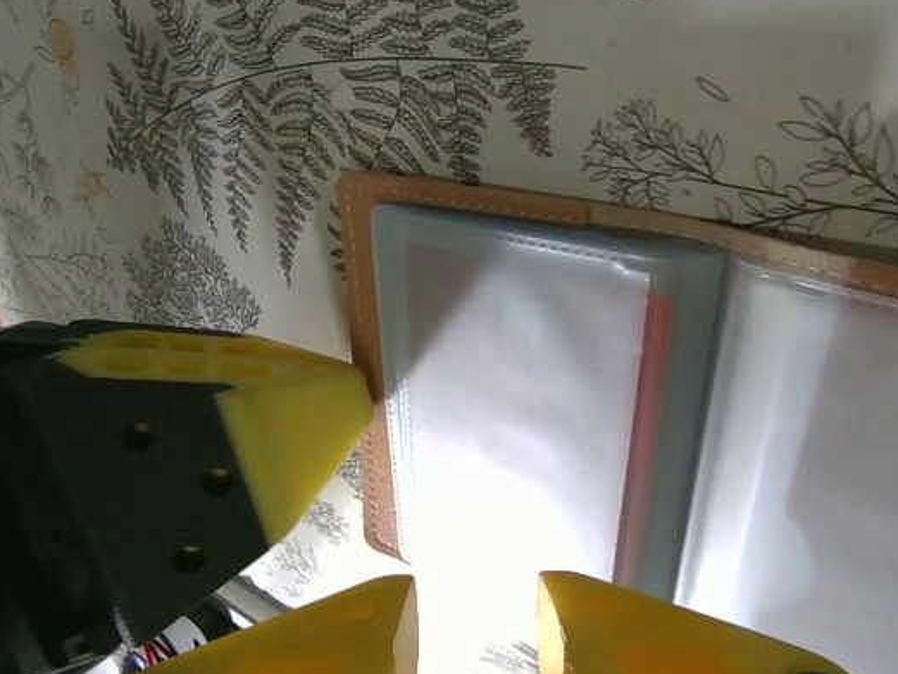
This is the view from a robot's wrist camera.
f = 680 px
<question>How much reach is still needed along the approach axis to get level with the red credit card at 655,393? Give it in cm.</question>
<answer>Roughly 2.8 centimetres ahead of the tips.</answer>
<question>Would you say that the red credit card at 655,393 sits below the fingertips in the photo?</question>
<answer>No.</answer>
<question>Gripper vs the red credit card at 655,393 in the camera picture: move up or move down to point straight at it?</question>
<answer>That's a move up.</answer>
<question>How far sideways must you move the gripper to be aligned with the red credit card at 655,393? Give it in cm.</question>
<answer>Just about 3.0 centimetres to the right.</answer>
